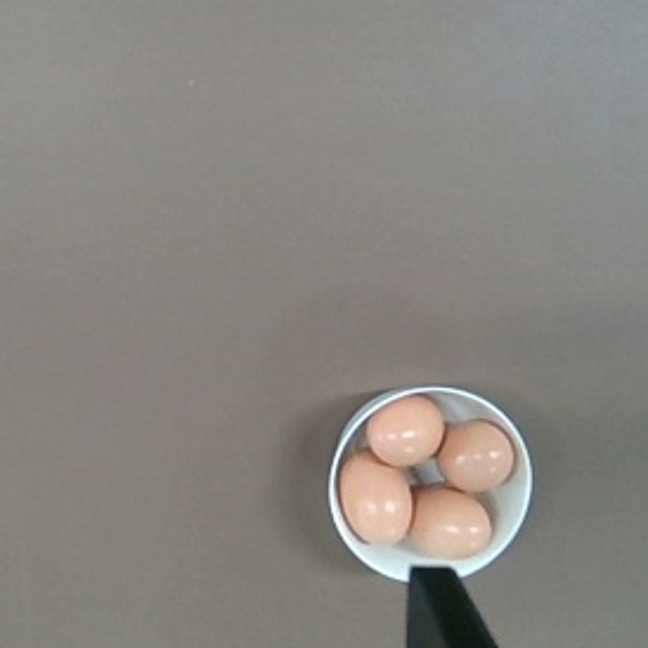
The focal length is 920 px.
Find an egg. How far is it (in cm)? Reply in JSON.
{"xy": [372, 486], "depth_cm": 52.5}
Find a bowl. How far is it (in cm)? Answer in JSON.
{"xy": [509, 502], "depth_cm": 53.1}
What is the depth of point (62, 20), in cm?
53.4
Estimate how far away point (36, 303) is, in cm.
55.3
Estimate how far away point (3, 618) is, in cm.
57.5
